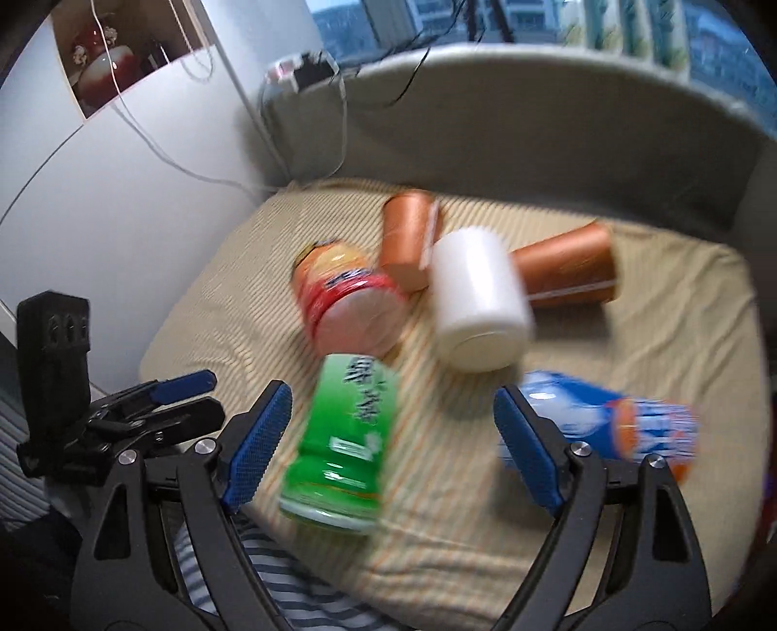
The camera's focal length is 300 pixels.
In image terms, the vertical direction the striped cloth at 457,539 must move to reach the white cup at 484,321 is up.
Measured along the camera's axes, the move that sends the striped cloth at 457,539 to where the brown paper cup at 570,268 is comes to 9.5cm right, 18.3cm up and 4.9cm forward.
